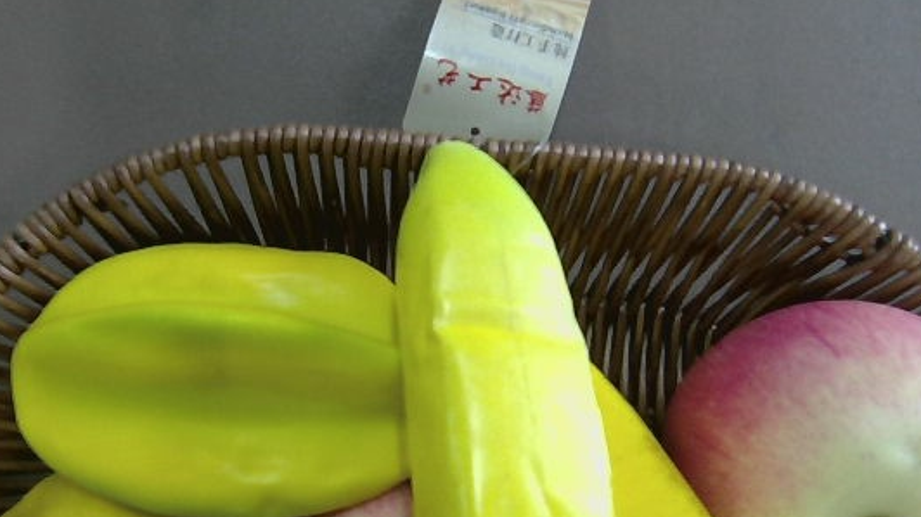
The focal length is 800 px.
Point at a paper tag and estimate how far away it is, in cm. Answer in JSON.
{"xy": [508, 26], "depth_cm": 23.3}
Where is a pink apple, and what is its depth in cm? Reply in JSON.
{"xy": [804, 427], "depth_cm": 16.8}
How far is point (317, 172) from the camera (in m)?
0.21
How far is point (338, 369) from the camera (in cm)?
17.7
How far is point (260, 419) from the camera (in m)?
0.18
